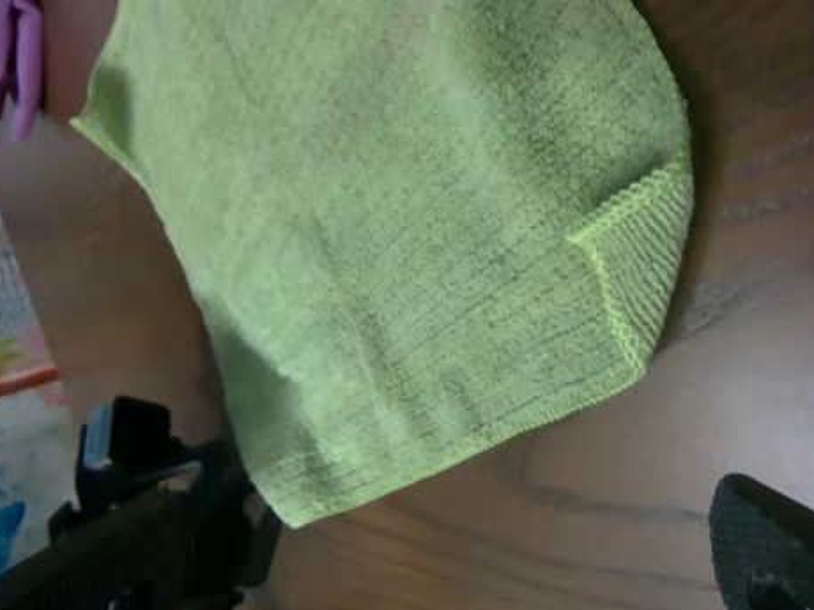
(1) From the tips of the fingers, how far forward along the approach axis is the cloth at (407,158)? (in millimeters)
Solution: Around 122mm.
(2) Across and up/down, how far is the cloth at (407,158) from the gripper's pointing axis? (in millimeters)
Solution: 10mm to the left, then 40mm up.
